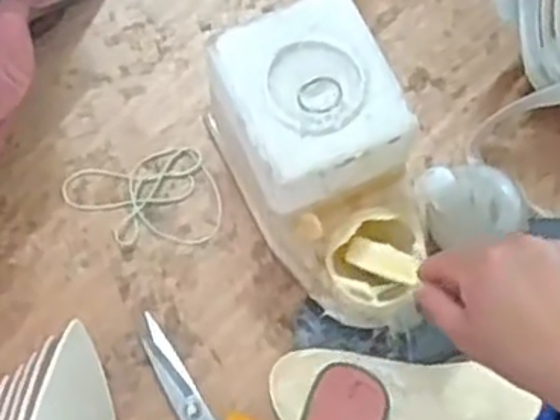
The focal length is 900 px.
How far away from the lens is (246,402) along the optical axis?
62.7 cm

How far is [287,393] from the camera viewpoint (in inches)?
24.37

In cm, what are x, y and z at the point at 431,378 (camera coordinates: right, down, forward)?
(10.6, 11.7, 62.3)

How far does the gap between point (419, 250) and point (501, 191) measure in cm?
7.2

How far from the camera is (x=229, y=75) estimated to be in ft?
1.870

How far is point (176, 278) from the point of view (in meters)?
0.653

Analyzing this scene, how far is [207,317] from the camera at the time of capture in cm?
64.6

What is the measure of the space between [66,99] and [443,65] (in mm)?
294

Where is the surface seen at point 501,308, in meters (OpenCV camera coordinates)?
(0.114, 0.051, 0.460)

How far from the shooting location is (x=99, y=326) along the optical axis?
25.18 inches

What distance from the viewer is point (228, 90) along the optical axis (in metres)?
0.569

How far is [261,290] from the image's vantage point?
2.140 ft

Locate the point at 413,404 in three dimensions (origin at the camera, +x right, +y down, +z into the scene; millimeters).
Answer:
(93, 135, 620)

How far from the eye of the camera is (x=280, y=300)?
649 millimetres
